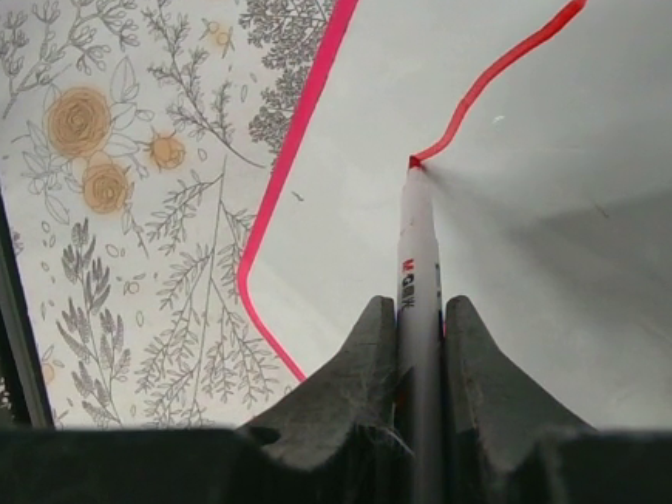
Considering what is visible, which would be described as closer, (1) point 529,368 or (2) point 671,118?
(2) point 671,118

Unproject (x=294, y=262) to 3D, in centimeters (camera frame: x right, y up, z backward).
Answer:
(-1.6, -0.4, -27.1)

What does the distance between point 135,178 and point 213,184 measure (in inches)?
1.78

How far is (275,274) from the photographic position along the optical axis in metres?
0.29

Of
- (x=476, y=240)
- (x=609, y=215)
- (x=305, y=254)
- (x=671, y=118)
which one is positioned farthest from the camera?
(x=305, y=254)

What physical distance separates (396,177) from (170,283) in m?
0.20

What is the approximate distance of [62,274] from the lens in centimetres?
38.1

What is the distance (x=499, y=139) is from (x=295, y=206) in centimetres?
10.5

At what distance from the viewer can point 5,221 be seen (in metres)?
0.40

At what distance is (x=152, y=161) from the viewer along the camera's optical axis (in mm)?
371

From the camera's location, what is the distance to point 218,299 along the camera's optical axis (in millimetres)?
355

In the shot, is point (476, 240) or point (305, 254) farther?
point (305, 254)

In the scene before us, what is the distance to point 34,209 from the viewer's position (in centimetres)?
38.8

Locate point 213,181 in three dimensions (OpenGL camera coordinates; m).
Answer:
(-0.063, 0.037, -0.360)

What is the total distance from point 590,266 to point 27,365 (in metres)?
0.33

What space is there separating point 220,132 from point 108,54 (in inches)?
3.19

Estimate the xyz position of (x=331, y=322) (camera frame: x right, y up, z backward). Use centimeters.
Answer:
(-0.1, -2.9, -27.8)

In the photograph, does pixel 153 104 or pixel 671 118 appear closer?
pixel 671 118

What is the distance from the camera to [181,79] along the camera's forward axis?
0.37 metres

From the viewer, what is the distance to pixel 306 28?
0.35 meters

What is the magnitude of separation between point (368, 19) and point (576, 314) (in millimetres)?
94

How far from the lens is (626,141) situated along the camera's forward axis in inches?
5.25

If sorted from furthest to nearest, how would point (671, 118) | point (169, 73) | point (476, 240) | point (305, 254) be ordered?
point (169, 73)
point (305, 254)
point (476, 240)
point (671, 118)
